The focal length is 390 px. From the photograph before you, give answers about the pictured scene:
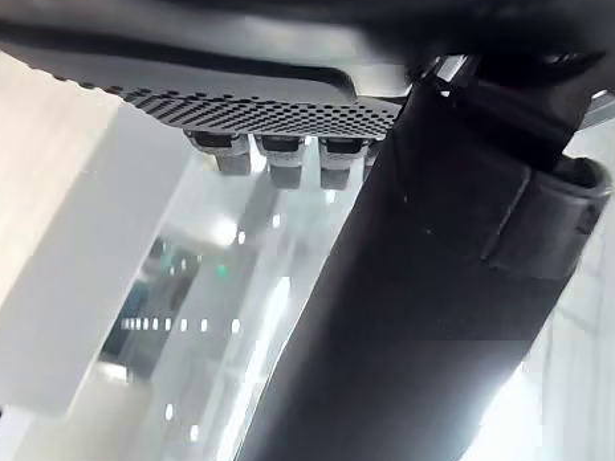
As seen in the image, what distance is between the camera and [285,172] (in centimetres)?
16.3

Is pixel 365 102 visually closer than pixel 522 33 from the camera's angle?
No

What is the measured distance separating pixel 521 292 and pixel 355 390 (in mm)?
25

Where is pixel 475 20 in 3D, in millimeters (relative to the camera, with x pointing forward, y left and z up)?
(41, -18, 22)

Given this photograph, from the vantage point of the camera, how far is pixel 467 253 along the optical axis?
0.047 meters

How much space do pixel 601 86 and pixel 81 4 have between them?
0.202ft

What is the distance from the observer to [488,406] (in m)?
0.053

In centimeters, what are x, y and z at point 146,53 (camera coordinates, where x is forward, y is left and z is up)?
(5.3, 1.9, 2.2)

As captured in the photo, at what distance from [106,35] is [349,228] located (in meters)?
0.037

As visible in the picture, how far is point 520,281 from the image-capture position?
0.154 ft

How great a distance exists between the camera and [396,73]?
2.04 inches

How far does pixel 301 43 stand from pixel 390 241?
26 mm

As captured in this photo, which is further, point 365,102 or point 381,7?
point 365,102

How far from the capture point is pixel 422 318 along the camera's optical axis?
0.049 meters

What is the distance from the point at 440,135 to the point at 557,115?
0.015m

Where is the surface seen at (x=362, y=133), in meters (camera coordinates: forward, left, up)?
(0.091, -0.013, 0.022)

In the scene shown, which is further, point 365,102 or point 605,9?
point 365,102

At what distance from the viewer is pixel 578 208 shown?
4.5cm

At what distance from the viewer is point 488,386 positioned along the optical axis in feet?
0.170

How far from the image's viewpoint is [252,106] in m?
0.076
